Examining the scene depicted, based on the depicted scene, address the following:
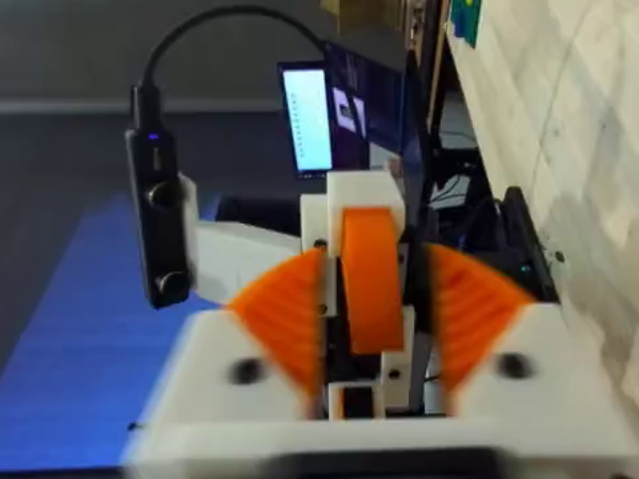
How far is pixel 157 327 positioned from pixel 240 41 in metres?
1.50

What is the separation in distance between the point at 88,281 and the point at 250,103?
128.2 cm

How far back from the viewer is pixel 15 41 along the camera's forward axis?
2.59 meters

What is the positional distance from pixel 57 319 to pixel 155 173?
81.64 inches

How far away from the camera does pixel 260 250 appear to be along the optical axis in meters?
0.31

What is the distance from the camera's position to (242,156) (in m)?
2.70

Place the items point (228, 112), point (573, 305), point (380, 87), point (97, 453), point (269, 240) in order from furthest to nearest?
point (228, 112) → point (97, 453) → point (380, 87) → point (573, 305) → point (269, 240)

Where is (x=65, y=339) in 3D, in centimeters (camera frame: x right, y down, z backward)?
(-101.4, 40.5, -207.5)

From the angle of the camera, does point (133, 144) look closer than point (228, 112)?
Yes

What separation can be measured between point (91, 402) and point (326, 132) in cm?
141.1

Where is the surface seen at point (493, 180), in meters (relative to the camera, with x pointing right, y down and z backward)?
(0.205, -0.070, -0.558)

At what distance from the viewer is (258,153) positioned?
270.3 centimetres

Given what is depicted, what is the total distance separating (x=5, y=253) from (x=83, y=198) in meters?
0.40

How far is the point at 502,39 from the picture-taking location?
1.673 feet

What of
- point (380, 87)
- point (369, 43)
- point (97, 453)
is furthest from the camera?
point (369, 43)

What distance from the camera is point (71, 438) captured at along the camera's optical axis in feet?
6.13

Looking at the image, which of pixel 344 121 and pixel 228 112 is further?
pixel 228 112

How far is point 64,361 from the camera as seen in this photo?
2026mm

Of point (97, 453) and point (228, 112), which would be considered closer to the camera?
point (97, 453)

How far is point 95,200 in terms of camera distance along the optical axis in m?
2.46

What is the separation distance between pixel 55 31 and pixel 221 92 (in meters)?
0.83

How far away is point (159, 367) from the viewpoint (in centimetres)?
198.8

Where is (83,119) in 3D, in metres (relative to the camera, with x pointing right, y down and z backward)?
(-1.267, -0.653, -2.752)
